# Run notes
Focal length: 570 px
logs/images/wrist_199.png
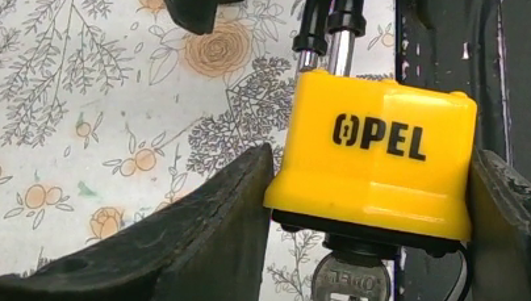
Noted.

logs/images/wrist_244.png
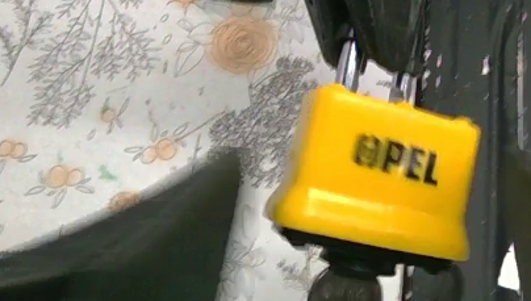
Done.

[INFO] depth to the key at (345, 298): 13.6 centimetres
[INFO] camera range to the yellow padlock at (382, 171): 12.7 centimetres
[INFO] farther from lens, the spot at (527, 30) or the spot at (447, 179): The spot at (527, 30)
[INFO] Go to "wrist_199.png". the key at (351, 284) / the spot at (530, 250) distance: 5.7 centimetres
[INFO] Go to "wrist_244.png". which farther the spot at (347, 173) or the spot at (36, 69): The spot at (36, 69)
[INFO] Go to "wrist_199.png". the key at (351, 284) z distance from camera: 13.6 centimetres
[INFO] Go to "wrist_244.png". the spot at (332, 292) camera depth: 13.7 centimetres
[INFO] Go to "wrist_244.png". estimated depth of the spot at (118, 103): 35.7 centimetres
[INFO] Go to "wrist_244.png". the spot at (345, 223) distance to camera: 12.6 centimetres
